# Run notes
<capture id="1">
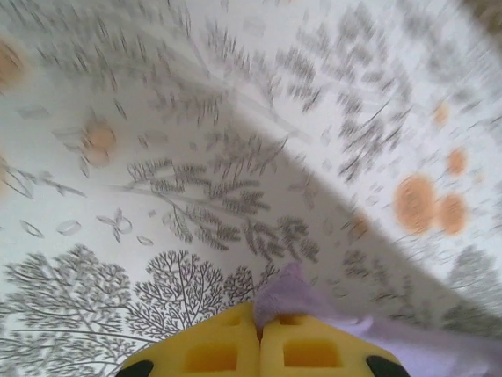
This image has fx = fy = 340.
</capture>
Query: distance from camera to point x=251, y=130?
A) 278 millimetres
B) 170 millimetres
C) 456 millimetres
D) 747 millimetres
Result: B)
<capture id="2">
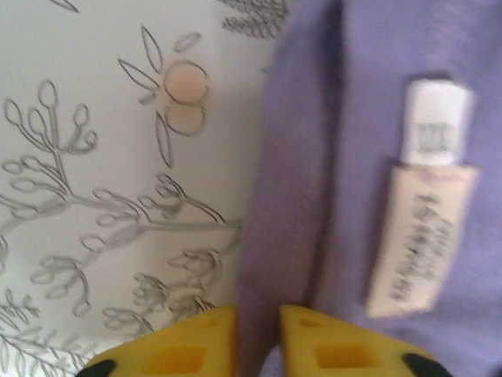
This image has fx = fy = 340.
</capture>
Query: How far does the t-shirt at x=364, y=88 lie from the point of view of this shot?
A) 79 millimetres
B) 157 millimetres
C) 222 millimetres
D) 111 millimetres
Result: A)
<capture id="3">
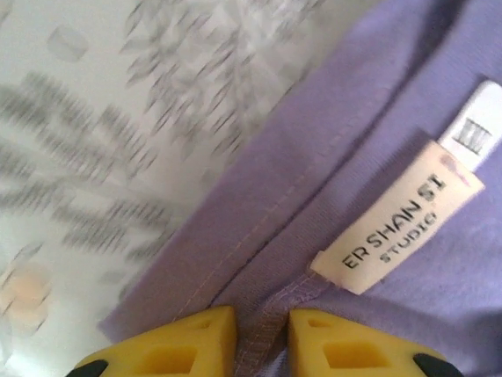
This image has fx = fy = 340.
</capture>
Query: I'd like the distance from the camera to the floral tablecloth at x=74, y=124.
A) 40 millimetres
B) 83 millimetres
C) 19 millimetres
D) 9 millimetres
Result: B)
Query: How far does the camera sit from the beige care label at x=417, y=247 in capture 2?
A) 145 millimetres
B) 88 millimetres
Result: B)
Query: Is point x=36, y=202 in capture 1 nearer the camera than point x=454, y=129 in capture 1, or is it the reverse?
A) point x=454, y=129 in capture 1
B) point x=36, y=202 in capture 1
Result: B)
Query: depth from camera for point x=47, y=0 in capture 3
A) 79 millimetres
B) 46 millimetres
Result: A)
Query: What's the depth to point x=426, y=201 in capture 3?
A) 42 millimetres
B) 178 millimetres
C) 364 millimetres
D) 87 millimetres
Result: D)
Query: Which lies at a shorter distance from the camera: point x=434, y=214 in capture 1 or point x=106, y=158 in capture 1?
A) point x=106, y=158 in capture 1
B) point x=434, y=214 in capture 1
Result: A)
